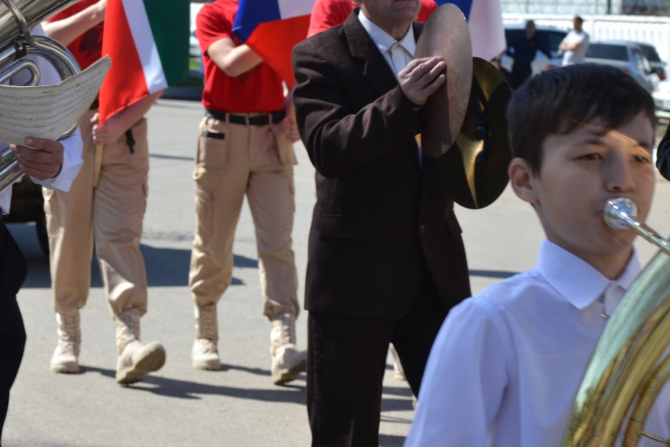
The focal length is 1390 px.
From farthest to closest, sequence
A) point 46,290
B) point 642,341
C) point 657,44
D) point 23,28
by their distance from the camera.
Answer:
point 657,44 → point 46,290 → point 23,28 → point 642,341

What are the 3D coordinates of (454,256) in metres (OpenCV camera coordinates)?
(0.34, 0.09, 3.94)

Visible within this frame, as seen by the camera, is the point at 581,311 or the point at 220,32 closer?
the point at 581,311

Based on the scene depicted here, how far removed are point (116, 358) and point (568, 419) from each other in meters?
4.91

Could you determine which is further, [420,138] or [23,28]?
[420,138]

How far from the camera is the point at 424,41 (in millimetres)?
3719

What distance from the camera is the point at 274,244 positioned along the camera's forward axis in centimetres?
625

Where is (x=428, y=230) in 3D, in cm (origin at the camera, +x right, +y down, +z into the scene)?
(26, 2, 386)

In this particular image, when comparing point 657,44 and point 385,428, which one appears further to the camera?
point 657,44

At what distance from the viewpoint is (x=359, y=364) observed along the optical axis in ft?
12.3

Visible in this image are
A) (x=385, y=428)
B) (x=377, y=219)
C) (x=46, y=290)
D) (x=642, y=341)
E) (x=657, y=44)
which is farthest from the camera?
(x=657, y=44)

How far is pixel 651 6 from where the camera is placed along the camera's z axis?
39.5 meters

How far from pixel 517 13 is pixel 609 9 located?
2.68m

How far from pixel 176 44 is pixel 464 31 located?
10.2 feet

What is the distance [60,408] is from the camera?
223 inches

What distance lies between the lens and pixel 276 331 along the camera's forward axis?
630 centimetres

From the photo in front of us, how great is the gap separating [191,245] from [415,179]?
21.1 feet

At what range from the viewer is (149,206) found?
38.1 feet

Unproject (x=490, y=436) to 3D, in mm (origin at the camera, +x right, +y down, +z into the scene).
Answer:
(225, 308, 2015)

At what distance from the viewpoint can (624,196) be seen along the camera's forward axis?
6.30ft

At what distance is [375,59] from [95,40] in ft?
9.39

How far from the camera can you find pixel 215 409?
18.9 ft

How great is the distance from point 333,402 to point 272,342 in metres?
2.60
